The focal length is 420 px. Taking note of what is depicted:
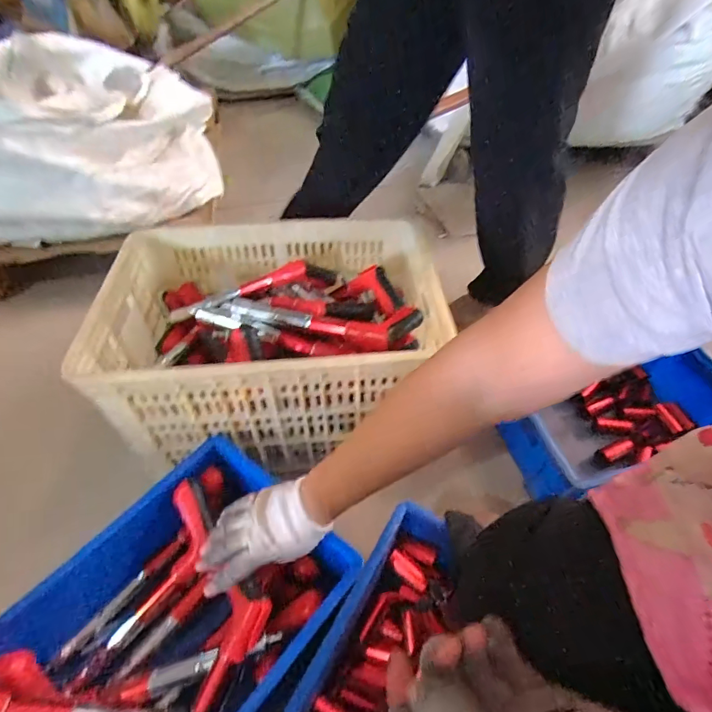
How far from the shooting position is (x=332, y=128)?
0.844 meters

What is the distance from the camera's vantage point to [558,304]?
26.9 cm

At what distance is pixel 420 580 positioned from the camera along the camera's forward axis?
0.574 metres

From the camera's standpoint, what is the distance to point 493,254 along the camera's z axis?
0.980 metres

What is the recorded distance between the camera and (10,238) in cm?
100.1

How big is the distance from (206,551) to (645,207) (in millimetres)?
508

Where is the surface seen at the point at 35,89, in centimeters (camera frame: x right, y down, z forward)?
(-102.6, -85.4, 135.6)

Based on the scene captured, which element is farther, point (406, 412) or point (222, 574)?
point (222, 574)

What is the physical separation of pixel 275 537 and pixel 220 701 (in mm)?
244

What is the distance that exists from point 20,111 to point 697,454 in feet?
4.177

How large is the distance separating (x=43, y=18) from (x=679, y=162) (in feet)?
8.124

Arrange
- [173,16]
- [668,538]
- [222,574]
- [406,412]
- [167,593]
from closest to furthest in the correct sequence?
[668,538]
[406,412]
[222,574]
[167,593]
[173,16]

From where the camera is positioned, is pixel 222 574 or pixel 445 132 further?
pixel 445 132

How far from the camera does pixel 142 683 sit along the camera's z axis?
0.521 metres

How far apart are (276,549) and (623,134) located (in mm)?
1704

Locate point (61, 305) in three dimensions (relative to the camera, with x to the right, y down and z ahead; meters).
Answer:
(-0.822, -0.140, 1.182)

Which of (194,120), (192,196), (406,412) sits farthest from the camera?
(194,120)

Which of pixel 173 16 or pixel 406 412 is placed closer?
pixel 406 412

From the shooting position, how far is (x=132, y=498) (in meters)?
1.242

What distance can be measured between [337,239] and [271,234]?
12.4cm

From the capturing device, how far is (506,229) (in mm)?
948

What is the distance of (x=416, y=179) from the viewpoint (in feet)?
4.968

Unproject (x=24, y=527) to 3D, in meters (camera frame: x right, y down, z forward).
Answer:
(-0.842, 0.437, 1.077)
